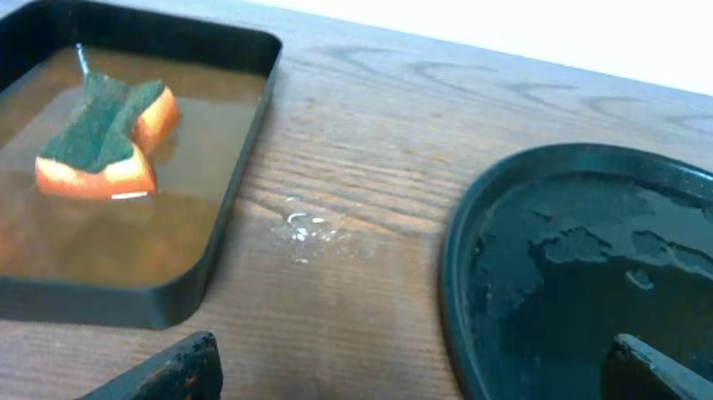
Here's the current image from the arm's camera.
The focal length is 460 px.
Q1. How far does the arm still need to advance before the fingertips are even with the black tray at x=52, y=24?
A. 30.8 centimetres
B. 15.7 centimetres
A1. A

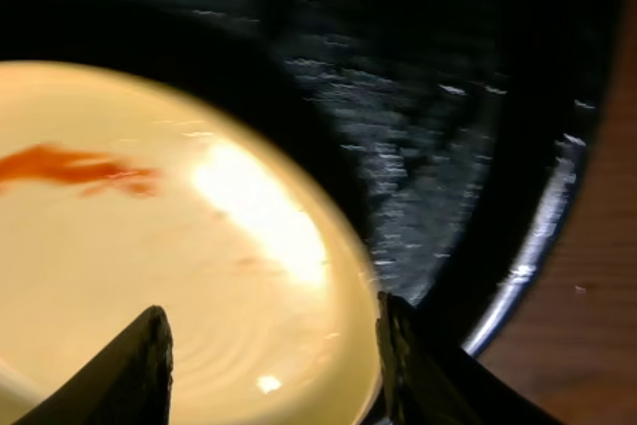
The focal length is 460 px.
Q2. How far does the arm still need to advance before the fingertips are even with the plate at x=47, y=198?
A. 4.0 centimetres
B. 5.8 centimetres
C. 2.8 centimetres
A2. B

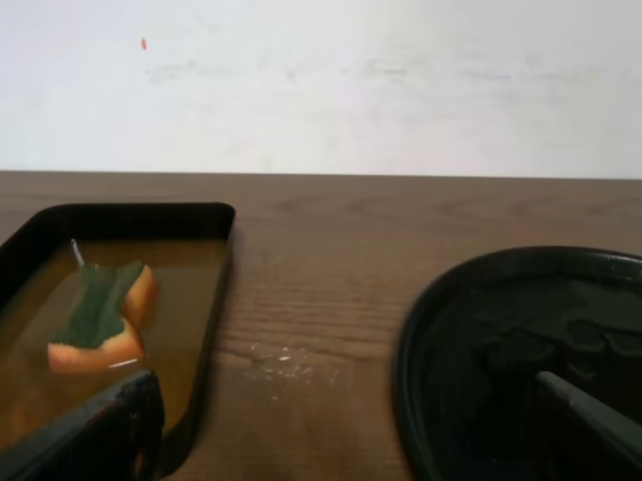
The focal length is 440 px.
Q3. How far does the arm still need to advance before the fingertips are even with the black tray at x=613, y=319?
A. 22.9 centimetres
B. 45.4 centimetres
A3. A

